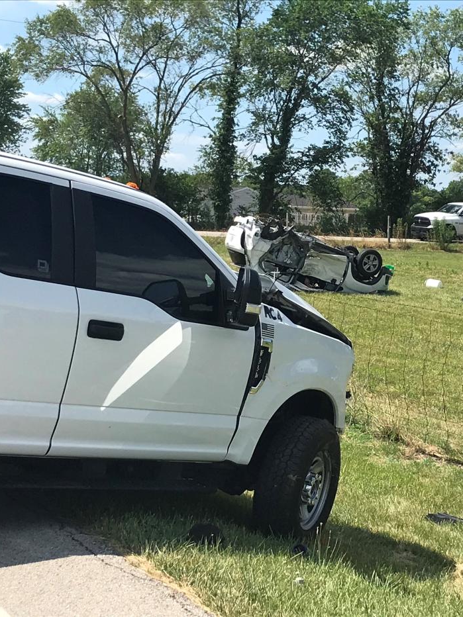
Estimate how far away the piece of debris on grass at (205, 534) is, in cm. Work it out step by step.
Edges: (187, 534), (224, 538)
Actual size ~ 19.6 cm
Size in pixels = sqrt((224 - 187)**2 + (538 - 534)**2) = 37 px
Focal length ~ 820 px
Depth = focal length * actual size / size in pixels = 820 * 19.6 / 37 = 434.4 cm
